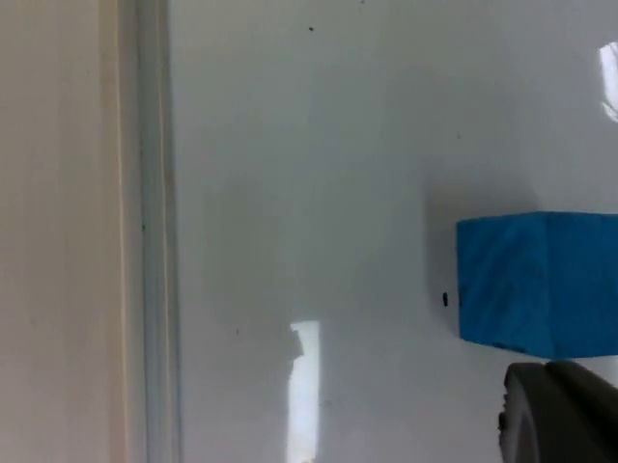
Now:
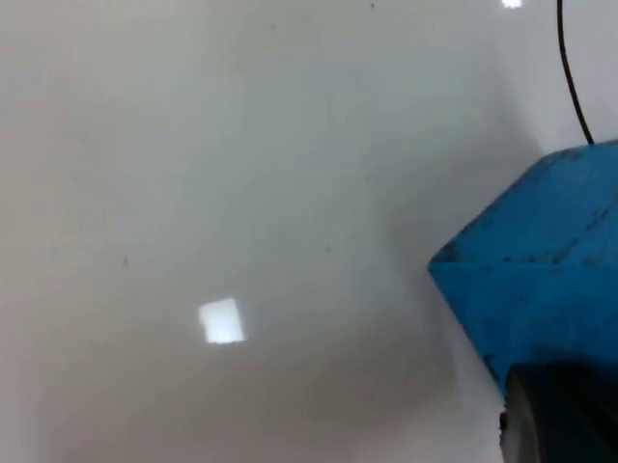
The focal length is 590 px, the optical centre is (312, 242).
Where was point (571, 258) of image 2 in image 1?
out of view
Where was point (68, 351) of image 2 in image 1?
[428, 170]
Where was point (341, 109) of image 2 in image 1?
[553, 102]
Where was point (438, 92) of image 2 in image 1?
[601, 108]
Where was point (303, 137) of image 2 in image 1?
[534, 110]
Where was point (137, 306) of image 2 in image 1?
[455, 162]
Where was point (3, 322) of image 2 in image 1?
[409, 150]
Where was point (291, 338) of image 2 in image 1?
[512, 201]
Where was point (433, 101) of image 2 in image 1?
[597, 112]
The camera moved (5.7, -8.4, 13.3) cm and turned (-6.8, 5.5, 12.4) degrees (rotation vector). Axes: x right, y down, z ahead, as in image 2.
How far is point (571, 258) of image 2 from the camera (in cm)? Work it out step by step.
Match in image 1: out of view, so can't triangulate
Depth ≈ 10.6 cm
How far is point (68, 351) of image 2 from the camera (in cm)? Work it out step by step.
Match in image 1: (428, 170)
Lens distortion: small
Without the rotation = (428, 170) rotated by (6.8, -5.5, -12.4) degrees = (347, 82)
Parallax in x = 347 − 68 = 279 px
Pixels from centre = 347 − 312 = 35 px
Depth = (focal length × move right − pixels from centre × move ahead) / parallax = (590 × 5.7 − 35 × 13.3) / 279 = (3363 − 465.5) / 279 = 2897.5 / 279 = 10.4 cm
